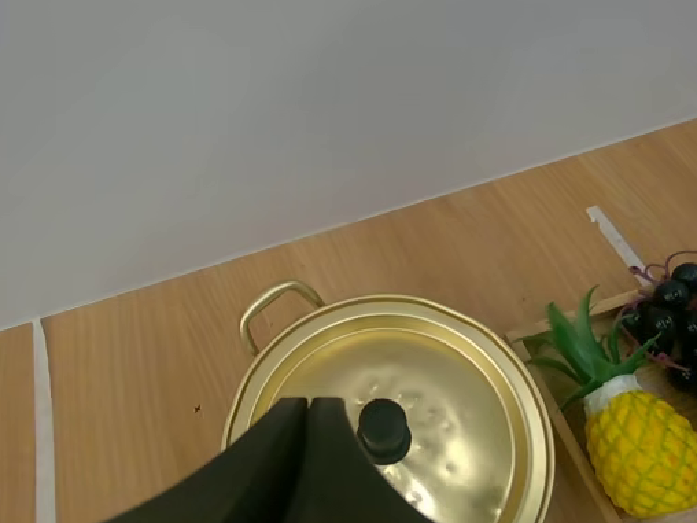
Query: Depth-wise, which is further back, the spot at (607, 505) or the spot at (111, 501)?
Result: spot at (111, 501)
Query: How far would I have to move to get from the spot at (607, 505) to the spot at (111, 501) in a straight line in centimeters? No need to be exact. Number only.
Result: 30
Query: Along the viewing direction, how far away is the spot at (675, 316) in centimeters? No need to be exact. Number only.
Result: 33
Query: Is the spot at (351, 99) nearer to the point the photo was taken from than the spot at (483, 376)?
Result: No
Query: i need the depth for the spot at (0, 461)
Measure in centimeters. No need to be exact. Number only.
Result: 36
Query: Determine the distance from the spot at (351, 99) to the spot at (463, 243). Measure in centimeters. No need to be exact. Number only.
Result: 15
